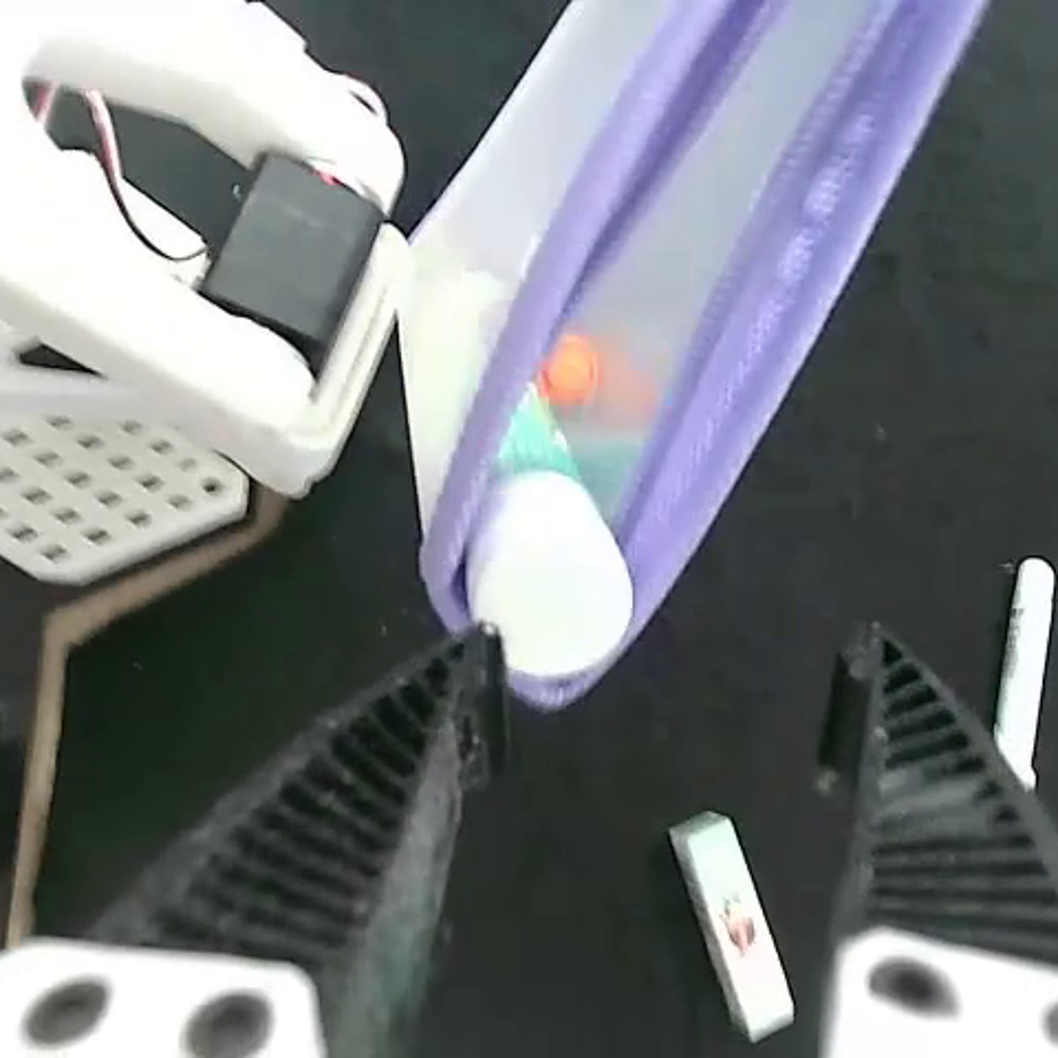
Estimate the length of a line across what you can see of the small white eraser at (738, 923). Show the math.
Physical size ≈ 1.9 cm
Edges: (705, 935), (763, 915)
Size in pixels = √((763 - 705)² + (935 - 915)²) = 61 px
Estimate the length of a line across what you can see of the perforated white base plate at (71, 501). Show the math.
Physical size ≈ 4.1 cm
Edges: (74, 422), (74, 583)
Size in pixels = 583 - 422 = 161 px
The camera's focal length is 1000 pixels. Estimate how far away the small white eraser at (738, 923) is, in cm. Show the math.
Depth = focal length × physical size / size in pixels = 1000 × 1.9 / 61 = 31.1 cm
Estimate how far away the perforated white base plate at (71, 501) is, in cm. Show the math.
Depth = focal length × physical size / size in pixels = 1000 × 4.1 / 161 = 25.5 cm
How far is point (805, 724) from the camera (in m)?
0.337
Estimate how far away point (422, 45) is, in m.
0.334
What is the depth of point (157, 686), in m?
0.268
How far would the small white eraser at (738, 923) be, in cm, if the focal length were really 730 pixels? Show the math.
Depth = focal length × physical size / size in pixels = 730 × 1.9 / 61 = 22.7 cm
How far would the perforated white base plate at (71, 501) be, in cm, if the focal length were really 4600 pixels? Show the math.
Depth = focal length × physical size / size in pixels = 4600 × 4.1 / 161 = 117.1 cm
